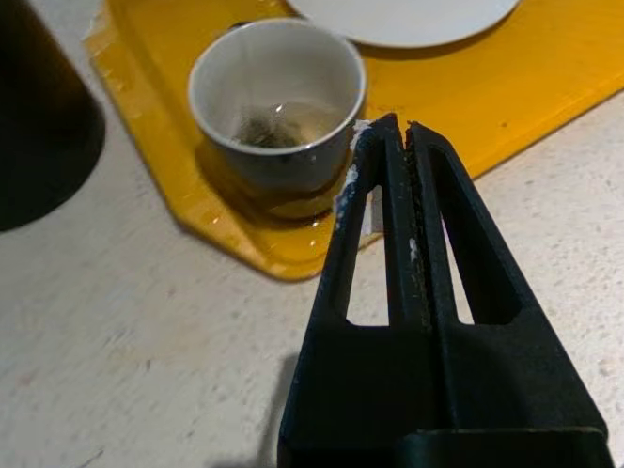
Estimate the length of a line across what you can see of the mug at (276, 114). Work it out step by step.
Actual span ≈ 9.7 cm
Edges: (276, 19), (276, 196)
Apparent span = 196 − 19 = 177 px
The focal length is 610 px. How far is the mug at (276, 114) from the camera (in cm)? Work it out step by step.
Distance from the camera = focal length × actual span / apparent span = 610 × 9.7 / 177 = 33.4 cm
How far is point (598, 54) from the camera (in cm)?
44.7
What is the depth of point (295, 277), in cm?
34.8
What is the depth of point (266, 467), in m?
0.300
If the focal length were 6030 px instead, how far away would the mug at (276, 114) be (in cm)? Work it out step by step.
Distance from the camera = focal length × actual span / apparent span = 6030 × 9.7 / 177 = 330.5 cm
